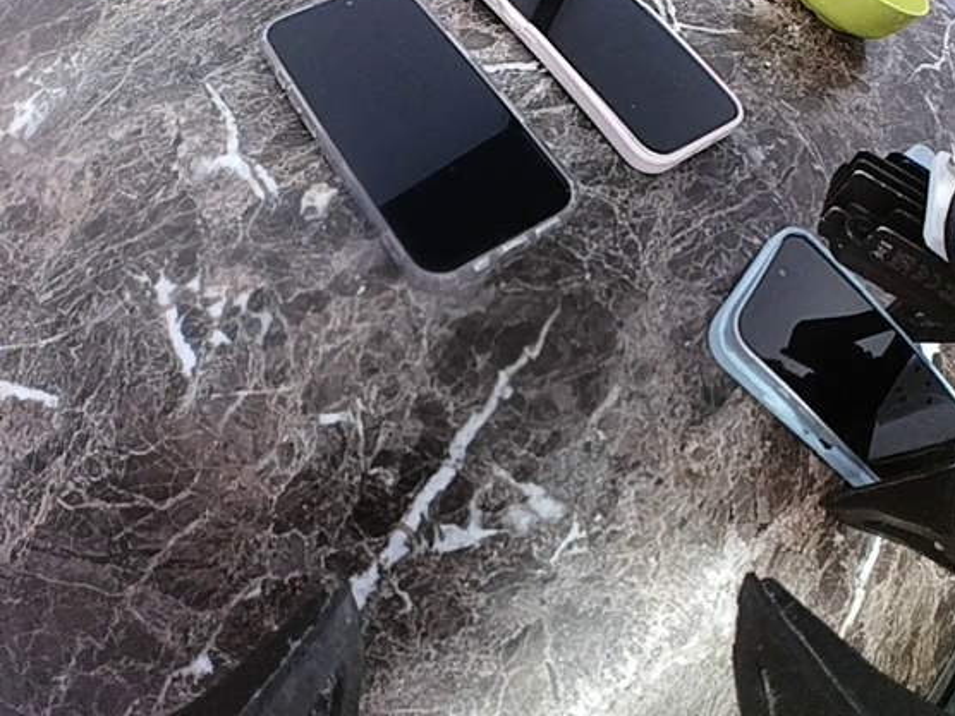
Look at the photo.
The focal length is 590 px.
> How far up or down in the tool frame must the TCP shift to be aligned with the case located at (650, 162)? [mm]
45 up
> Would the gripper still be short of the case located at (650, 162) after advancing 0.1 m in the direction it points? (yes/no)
yes
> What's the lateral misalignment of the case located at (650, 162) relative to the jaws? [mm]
44 to the right
